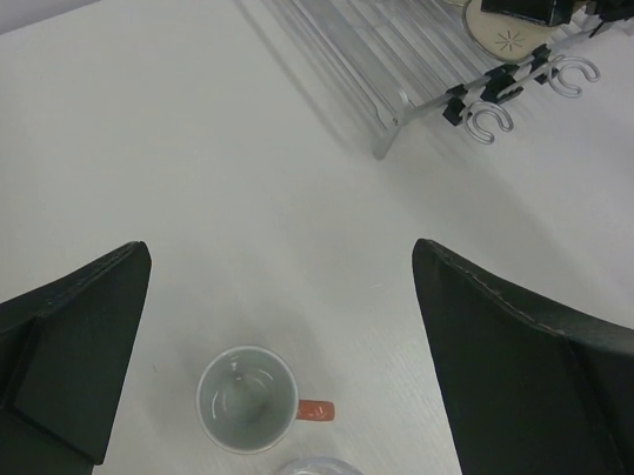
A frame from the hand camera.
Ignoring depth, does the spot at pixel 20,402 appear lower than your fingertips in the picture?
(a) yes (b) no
a
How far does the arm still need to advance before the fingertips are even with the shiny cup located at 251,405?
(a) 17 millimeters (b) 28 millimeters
b
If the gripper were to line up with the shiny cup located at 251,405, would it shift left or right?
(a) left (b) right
a
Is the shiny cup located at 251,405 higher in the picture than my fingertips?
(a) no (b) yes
a
